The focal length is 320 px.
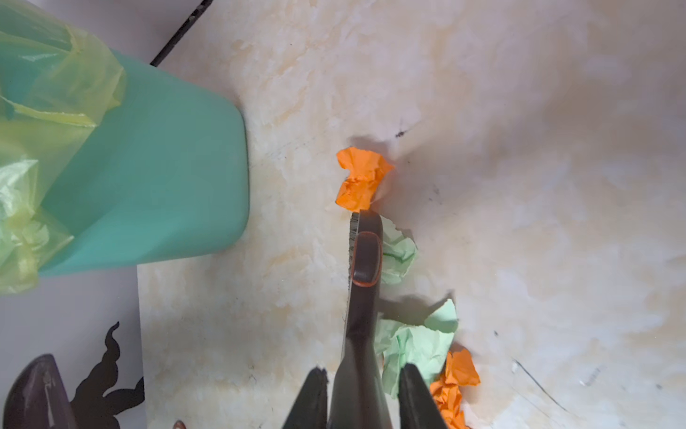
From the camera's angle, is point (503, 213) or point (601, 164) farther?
point (503, 213)

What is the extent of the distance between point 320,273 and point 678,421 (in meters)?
0.256

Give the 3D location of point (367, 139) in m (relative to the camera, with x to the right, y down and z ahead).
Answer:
(0.023, -0.063, 0.284)

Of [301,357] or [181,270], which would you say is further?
[181,270]

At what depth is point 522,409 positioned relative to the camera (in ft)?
0.670

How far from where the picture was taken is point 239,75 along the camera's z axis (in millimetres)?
409

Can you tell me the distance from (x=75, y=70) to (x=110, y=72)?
22 millimetres

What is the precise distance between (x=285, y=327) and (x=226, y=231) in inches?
4.74

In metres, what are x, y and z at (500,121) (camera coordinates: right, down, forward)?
(0.111, -0.061, 0.214)

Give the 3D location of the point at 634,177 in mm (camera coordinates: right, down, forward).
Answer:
(167, -20, 169)

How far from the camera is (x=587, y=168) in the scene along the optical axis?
183mm

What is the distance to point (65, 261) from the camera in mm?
260

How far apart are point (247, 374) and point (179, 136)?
258 mm

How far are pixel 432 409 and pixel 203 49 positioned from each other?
1.714 feet

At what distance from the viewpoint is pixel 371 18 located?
28.4cm

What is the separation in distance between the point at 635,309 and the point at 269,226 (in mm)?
317

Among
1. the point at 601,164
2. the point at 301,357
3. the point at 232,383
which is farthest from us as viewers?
the point at 232,383

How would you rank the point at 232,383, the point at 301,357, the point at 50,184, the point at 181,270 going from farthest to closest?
the point at 181,270, the point at 232,383, the point at 301,357, the point at 50,184

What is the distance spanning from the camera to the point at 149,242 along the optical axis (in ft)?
1.011

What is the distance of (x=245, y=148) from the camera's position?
1.274 ft

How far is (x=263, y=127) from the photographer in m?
0.375

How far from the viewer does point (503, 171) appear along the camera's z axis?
0.213 metres
